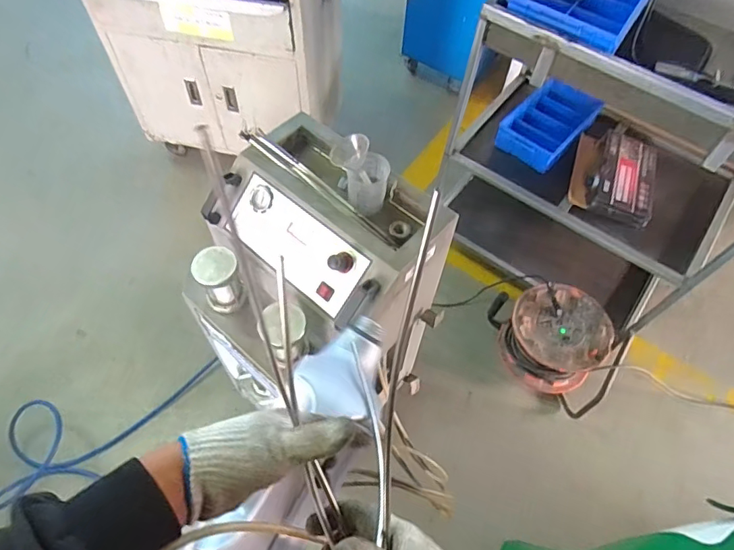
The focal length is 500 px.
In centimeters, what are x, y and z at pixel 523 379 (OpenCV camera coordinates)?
(52.1, 34.6, 165.8)

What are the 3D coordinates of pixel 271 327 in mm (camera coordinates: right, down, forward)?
(-164, 91, 857)

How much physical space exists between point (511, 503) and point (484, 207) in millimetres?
1095

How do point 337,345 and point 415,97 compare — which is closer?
point 337,345

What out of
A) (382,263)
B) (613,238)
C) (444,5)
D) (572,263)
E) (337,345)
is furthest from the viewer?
(444,5)

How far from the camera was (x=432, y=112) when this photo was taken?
2.694 m

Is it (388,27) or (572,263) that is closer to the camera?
(572,263)

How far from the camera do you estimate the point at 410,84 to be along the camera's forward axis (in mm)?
2618

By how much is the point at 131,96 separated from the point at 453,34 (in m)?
1.499

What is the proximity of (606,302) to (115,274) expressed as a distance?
1815 millimetres

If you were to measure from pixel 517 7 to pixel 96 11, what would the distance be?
1323 mm

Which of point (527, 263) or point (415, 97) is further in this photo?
point (415, 97)

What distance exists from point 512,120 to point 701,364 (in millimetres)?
1094

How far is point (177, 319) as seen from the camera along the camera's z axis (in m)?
1.776

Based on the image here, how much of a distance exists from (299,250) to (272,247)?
6.8 cm

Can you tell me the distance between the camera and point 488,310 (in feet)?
5.717

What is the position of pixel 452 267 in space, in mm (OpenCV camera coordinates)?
(306, -28, 1789)

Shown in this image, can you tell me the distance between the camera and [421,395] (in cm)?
164.5

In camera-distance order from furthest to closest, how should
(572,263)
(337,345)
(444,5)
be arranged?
(444,5) → (572,263) → (337,345)

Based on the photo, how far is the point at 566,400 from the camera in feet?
5.329

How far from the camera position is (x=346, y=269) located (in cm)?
86.6

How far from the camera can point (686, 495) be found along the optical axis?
4.952ft

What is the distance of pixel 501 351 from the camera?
1.722 m
